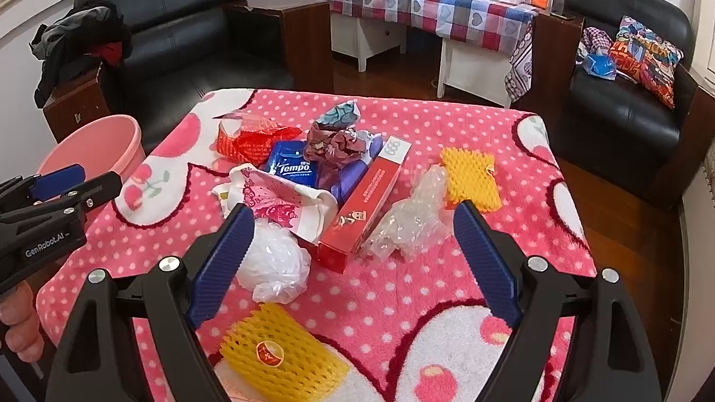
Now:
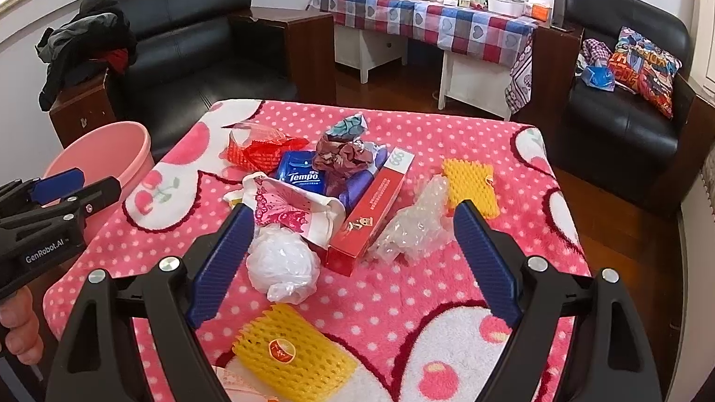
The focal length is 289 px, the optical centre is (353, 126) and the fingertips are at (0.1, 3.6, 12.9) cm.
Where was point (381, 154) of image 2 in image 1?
[376, 143]
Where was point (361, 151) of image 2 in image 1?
[354, 140]
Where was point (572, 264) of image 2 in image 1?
[577, 259]
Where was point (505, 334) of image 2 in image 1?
[506, 335]
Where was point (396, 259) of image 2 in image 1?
[391, 255]
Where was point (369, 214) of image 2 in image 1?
[362, 208]
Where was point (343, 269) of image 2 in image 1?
[336, 266]
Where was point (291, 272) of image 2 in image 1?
[278, 271]
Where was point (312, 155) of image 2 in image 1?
[304, 145]
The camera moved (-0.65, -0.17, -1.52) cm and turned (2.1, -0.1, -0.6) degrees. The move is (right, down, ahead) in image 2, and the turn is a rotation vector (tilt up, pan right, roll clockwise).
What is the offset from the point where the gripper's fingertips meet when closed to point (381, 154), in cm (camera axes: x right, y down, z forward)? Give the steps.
Match in image 1: (376, 143)
Lens distortion: small
With the camera's turn undone = (376, 143) rotated by (-2.1, 0.1, 0.6) degrees = (376, 154)
Parallax in x = 376 - 381 = -5 px, too small to triangulate
Estimated depth ≈ 30.1 cm
Right of the camera = (x - centre x) · depth / focal length = (381 - 353) · 30.1 / 289 = 2.9 cm
Down from the camera = (y - centre y) · depth / focal length = (154 - 126) · 30.1 / 289 = 2.9 cm
From the fingertips = (right, down, depth) - fingertips = (2.9, 2.9, 30.1) - (0.1, 3.6, 12.9) = (2.8, -0.7, 17.2) cm
Would closing now pinch that exact spot? no
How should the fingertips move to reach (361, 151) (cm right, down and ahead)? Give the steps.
Match in image 1: (354, 140)
Lens distortion: small
With the camera's turn undone = (354, 140) rotated by (-2.1, 0.1, 0.6) degrees = (354, 151)
Parallax in x = 354 - 361 = -7 px, too small to triangulate
Estimated depth ≈ 25.6 cm
Right of the camera = (x - centre x) · depth / focal length = (361 - 353) · 25.6 / 289 = 0.7 cm
Down from the camera = (y - centre y) · depth / focal length = (151 - 126) · 25.6 / 289 = 2.2 cm
From the fingertips = (right, down, depth) - fingertips = (0.7, 2.2, 25.6) - (0.1, 3.6, 12.9) = (0.6, -1.4, 12.7) cm
Would closing now pinch that exact spot? no
